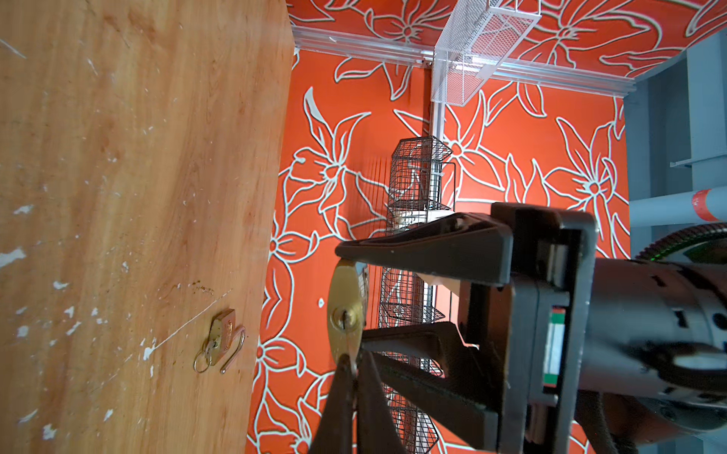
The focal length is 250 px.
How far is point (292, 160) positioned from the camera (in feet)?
2.131

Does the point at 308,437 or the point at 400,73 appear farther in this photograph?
the point at 400,73

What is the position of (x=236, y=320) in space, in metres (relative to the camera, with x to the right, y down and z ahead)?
(-0.199, 0.160, 0.431)

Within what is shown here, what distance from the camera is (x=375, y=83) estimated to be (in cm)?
69.1

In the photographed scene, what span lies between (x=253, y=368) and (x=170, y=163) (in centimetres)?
48.8

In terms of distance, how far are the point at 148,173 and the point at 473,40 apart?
528mm

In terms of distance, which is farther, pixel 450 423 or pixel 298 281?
pixel 298 281

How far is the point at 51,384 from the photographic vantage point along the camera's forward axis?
0.483 feet

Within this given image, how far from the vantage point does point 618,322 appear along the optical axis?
0.097 meters

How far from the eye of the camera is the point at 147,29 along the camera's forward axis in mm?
191

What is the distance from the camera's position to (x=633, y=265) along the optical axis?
11.2cm

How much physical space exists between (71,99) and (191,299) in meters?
0.207

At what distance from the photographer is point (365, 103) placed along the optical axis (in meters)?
0.683

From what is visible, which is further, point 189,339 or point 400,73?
point 400,73

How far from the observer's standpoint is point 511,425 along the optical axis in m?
0.101

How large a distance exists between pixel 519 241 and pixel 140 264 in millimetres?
264

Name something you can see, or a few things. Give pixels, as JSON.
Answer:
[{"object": "wire ring", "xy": [205, 354]}]

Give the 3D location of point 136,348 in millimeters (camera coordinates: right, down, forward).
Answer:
(-181, 101, 211)
